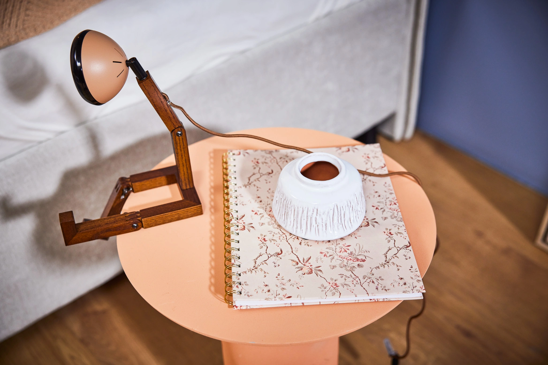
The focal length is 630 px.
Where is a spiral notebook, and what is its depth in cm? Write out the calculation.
Location: (307, 260)
Opposite edges: (224, 219), (415, 265)
Span in pixels = √((415 - 224)² + (265 - 219)²) = 196 px
Real span ≈ 26.3 cm
Depth = focal length × real span / span in pixels = 630 × 26.3 / 196 = 84.5 cm
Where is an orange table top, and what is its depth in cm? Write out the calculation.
Location: (200, 253)
Opposite edges: (119, 257), (433, 246)
Span in pixels = √((433 - 119)² + (257 - 246)²) = 314 px
Real span ≈ 43.2 cm
Depth = focal length × real span / span in pixels = 630 × 43.2 / 314 = 86.7 cm
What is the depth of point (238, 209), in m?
0.903
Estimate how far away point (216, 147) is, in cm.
105.7
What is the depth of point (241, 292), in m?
0.799
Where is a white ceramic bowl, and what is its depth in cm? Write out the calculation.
Location: (319, 200)
Opposite edges: (274, 198), (364, 202)
Span in pixels = √((364 - 274)² + (202 - 198)²) = 90 px
Real span ≈ 11.8 cm
Depth = focal length × real span / span in pixels = 630 × 11.8 / 90 = 82.6 cm
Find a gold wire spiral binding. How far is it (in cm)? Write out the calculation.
Location: (229, 226)
Opposite edges: (228, 152), (231, 304)
Span in pixels = √((231 - 228)² + (304 - 152)²) = 152 px
Real span ≈ 21.6 cm
Depth = focal length × real span / span in pixels = 630 × 21.6 / 152 = 89.5 cm
